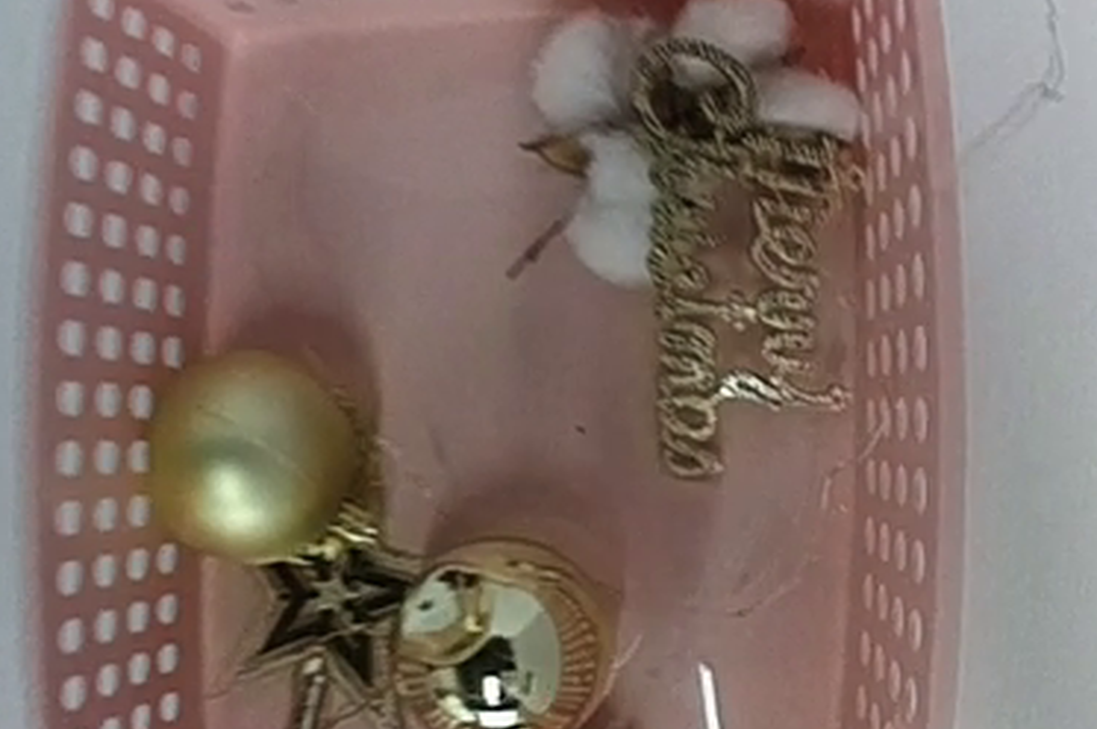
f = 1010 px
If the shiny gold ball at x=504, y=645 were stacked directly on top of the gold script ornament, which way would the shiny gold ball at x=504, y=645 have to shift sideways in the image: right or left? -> Right.
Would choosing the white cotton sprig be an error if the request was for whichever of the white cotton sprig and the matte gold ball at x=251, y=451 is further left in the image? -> Yes.
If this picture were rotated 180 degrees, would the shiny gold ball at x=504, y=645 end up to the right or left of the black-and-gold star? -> Left.
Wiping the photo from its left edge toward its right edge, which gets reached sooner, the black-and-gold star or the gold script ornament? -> The black-and-gold star.
